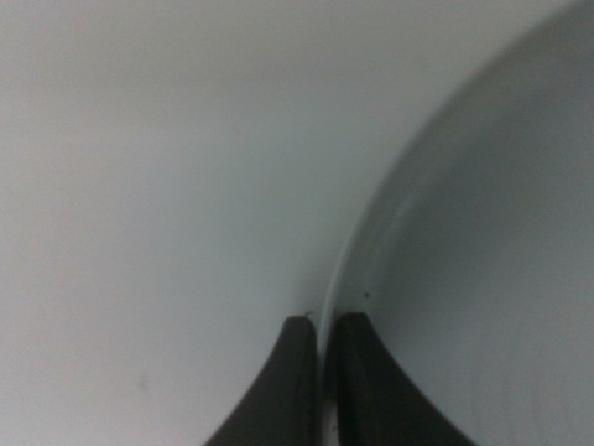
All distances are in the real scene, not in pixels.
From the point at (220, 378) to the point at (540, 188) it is 8.0 cm.
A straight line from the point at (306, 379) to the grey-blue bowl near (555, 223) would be 6.6 cm long.
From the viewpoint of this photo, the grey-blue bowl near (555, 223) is 12.2 cm away.
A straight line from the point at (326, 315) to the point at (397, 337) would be 1.7 cm long.
